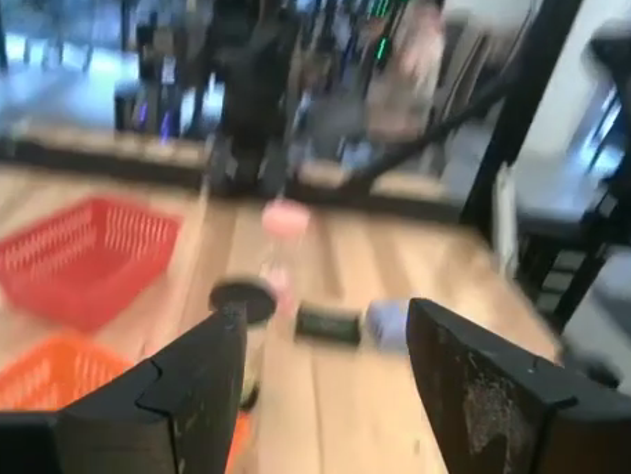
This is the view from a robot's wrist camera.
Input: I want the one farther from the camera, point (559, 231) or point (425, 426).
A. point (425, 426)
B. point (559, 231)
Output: B
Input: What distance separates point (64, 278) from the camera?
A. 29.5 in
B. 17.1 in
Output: B
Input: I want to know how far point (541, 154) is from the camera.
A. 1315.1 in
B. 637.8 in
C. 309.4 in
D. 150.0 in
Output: D
